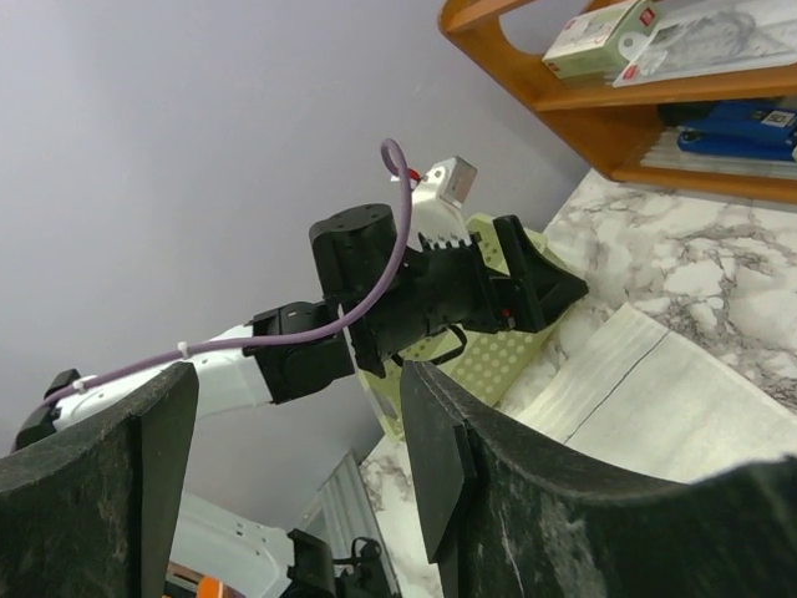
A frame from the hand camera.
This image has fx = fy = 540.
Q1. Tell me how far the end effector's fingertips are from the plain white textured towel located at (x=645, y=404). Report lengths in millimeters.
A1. That's about 446mm.

